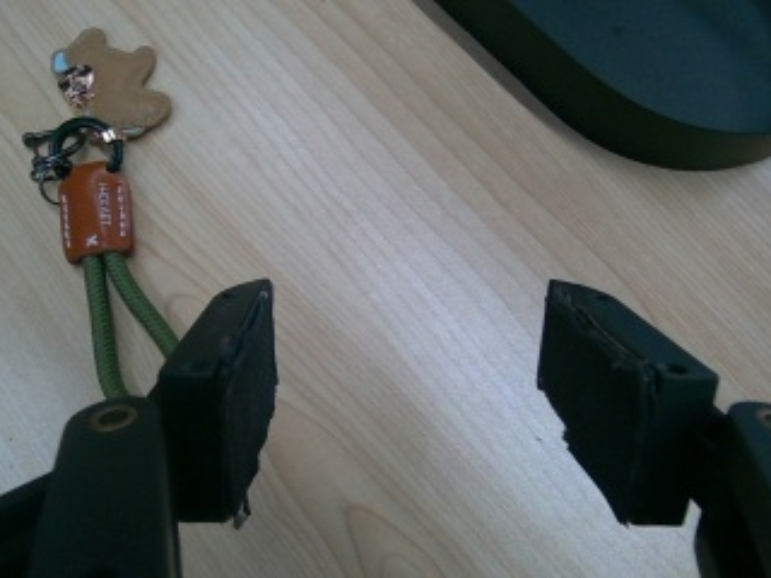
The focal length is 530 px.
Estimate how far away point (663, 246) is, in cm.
20.4
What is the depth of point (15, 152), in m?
0.211
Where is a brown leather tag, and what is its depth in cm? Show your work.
Location: (95, 210)
Edges: (61, 215), (131, 206)
Apparent size = sqrt((131 - 61)**2 + (215 - 206)**2) = 71 px
Real size ~ 2.5 cm
Distance = focal length * real size / apparent size = 530 * 2.5 / 71 = 18.7 cm
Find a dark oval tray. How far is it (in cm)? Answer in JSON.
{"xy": [692, 83], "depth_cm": 22.2}
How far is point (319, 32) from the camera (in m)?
0.227
